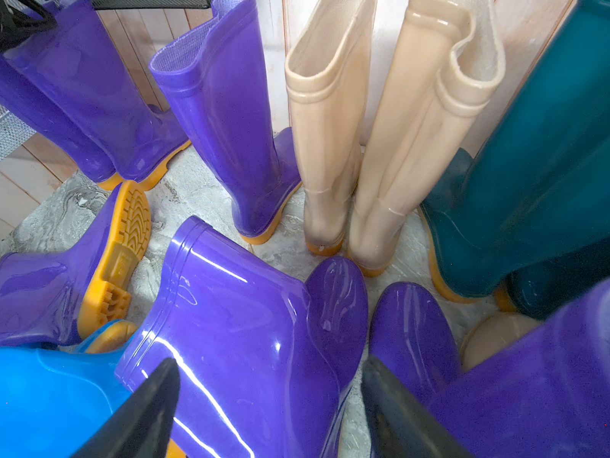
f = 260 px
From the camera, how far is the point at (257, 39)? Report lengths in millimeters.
259 mm
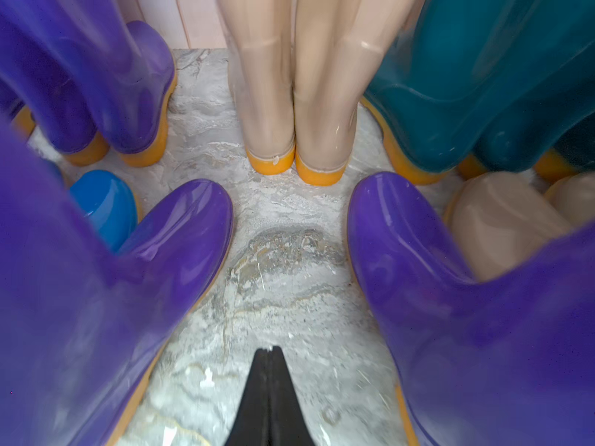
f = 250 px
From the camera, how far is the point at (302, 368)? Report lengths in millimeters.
221 mm
